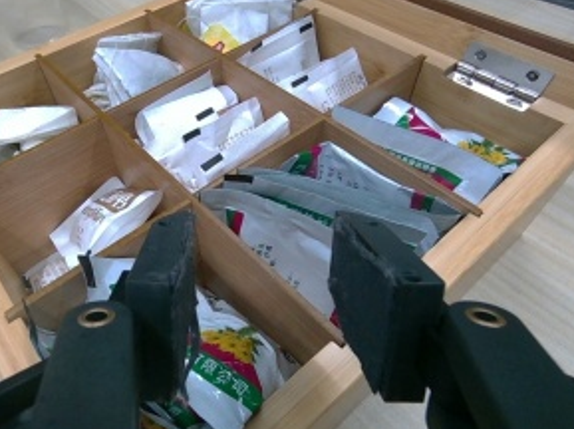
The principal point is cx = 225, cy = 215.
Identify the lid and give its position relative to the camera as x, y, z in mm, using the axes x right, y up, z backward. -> (289, 163, -363)
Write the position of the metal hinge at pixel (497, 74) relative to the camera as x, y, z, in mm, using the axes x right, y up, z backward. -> (125, 65, -196)
